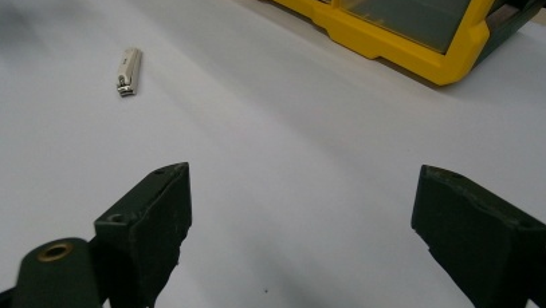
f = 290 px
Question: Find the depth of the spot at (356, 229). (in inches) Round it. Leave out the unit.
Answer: 7

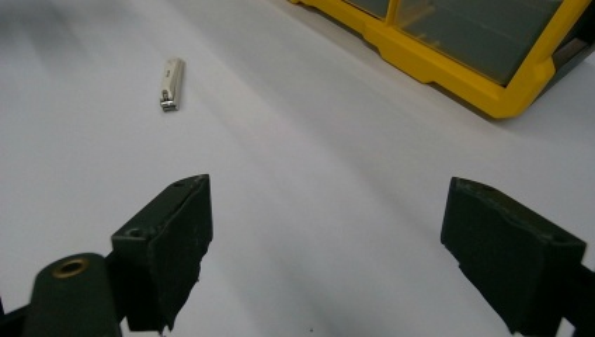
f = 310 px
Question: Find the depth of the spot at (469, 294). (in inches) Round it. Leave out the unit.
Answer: 7

